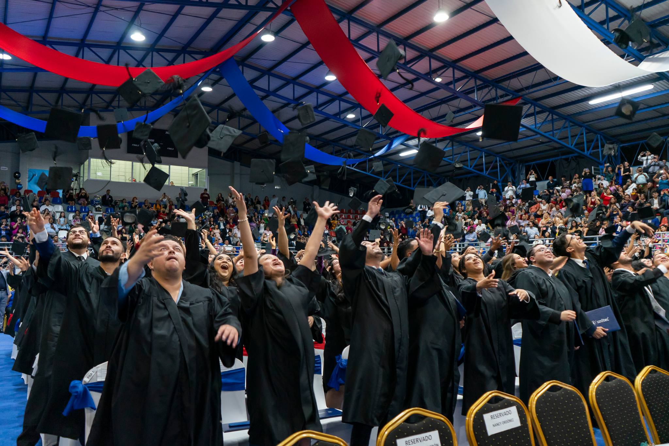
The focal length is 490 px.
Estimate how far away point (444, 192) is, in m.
5.02
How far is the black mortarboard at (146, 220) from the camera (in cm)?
595.7
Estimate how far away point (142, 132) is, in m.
7.18
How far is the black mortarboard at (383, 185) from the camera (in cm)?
832.8
